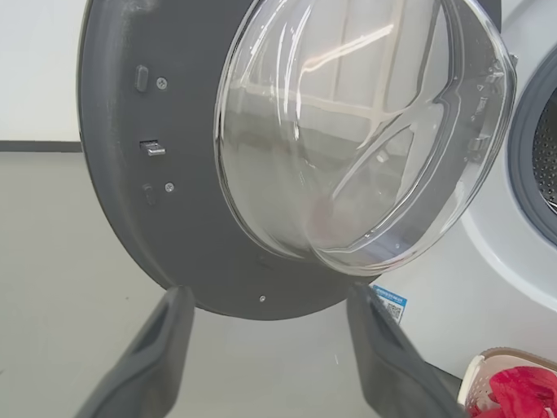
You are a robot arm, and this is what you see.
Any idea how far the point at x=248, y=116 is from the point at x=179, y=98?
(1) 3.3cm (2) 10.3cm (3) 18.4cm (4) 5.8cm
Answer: (4)
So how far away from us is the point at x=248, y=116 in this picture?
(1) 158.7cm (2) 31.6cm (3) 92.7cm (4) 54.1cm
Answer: (2)
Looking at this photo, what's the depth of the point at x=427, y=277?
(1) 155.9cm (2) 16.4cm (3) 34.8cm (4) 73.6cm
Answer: (4)
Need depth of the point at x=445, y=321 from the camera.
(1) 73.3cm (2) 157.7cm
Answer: (1)
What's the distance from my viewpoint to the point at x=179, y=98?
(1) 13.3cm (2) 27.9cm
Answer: (2)
